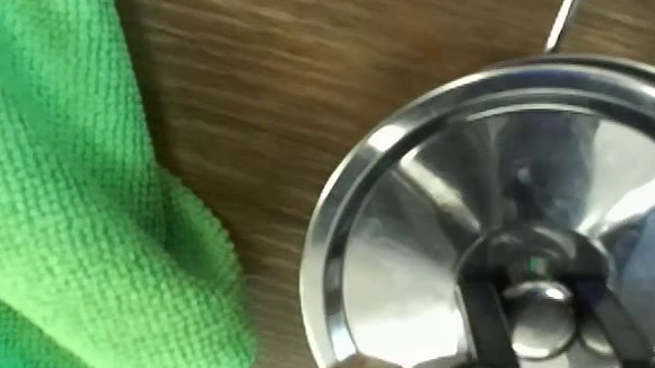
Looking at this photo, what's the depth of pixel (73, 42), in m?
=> I'd estimate 0.187m.
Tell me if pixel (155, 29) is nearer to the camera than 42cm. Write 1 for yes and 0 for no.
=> 1
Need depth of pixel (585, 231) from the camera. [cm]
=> Its depth is about 17.2cm.
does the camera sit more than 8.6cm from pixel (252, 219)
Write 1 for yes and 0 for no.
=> 1
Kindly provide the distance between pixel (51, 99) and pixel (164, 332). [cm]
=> Approximately 5.7cm.
